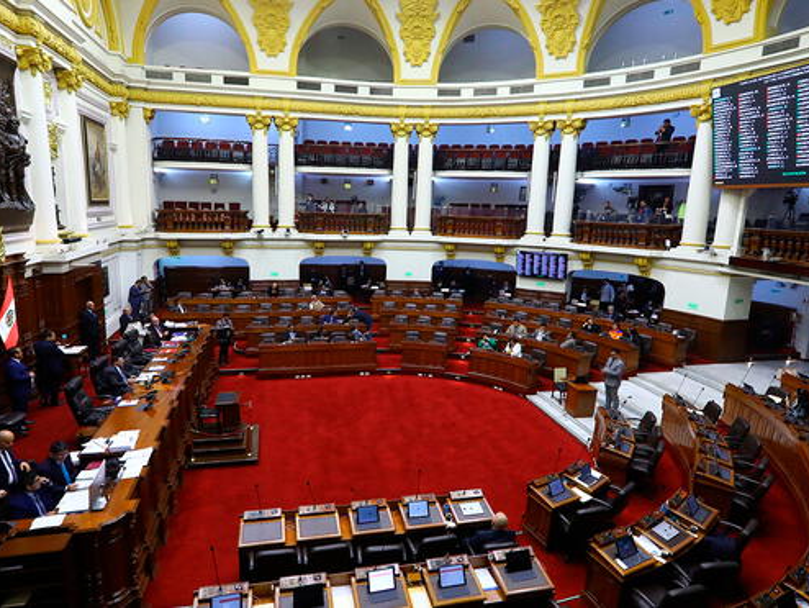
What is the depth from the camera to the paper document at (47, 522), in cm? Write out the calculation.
Opposite edges: (30, 524), (64, 519)
True span across the view ≈ 35.9 cm
Apparent span = sqrt((64 - 30)^2 + (524 - 519)^2) = 34 px
Focal length ≈ 510 px
Distance = focal length * true span / apparent span = 510 * 35.9 / 34 = 538.5 cm
